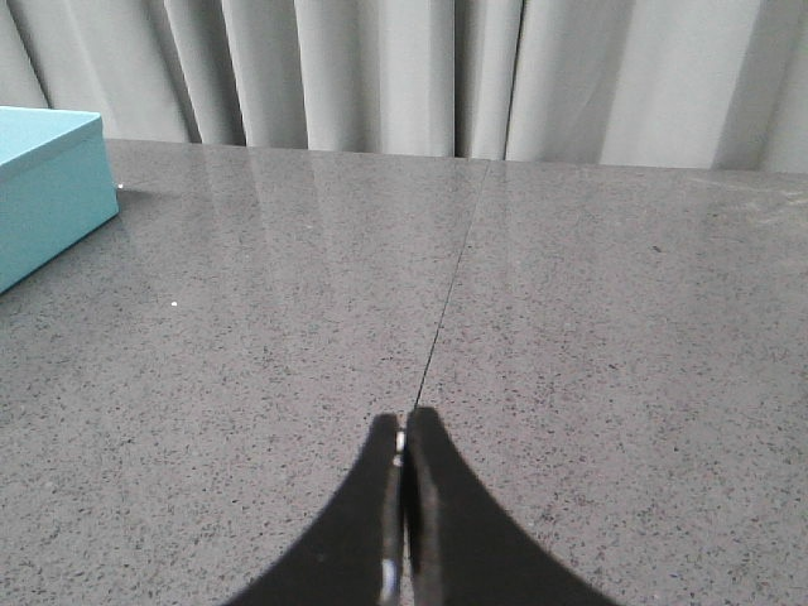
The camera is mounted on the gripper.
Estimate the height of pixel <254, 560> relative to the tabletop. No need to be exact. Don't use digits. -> zero centimetres
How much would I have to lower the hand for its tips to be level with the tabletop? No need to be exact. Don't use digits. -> nineteen centimetres
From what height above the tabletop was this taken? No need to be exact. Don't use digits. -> twenty-eight centimetres
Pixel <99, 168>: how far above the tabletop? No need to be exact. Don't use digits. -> six centimetres
